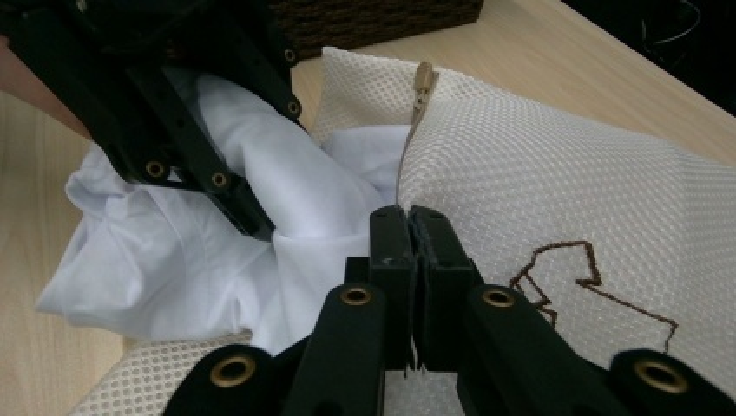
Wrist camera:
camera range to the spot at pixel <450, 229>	9.2 cm
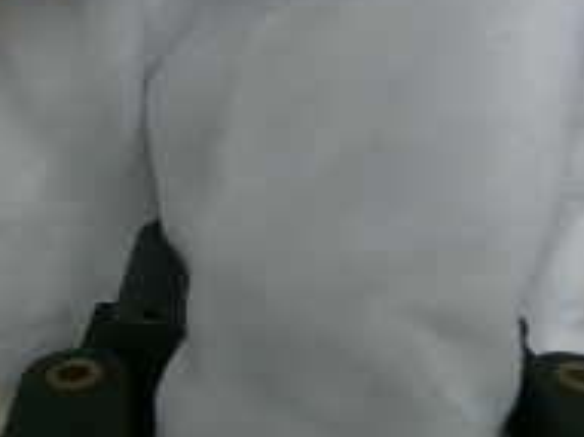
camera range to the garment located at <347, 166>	7.3 cm
